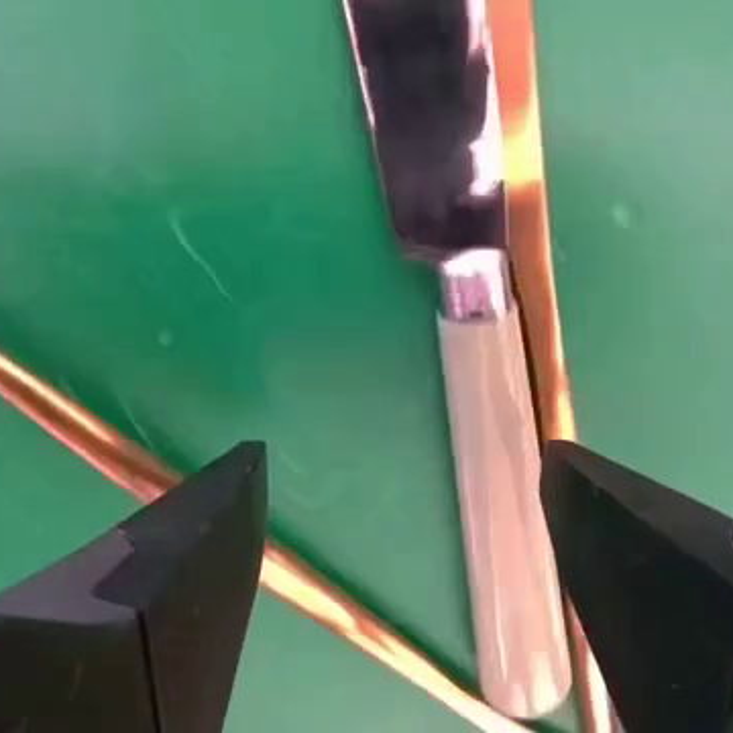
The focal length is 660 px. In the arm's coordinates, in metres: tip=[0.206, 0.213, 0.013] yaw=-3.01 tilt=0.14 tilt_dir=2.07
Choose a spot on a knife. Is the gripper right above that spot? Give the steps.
Knife: pixel (469, 367)
Going straight down, the gripper lands at: (407, 419)
Error right in the picture ≈ 0.010 m
Error up in the picture ≈ 0.013 m
Picture right, in the arm's axes = (cos(yaw), sin(yaw)) = (cos(-3.01), sin(-3.01)) = (-0.991, -0.131)
Picture up, in the arm's axes = (-sin(yaw), cos(yaw)) = (0.131, -0.991)
Move = error right × picture right + error up × picture up = 0.010 × (-0.991, -0.131) + 0.013 × (0.131, -0.991) = (-0.008, -0.014) m
Goal = tip + move = (0.206, 0.213) + (-0.008, -0.014) = (0.198, 0.199) m
Distance to move = √((-0.008)² + (-0.014)²) = 0.016 m
Lined up (within 0.02 m)? 0.016 < 0.02, so yes
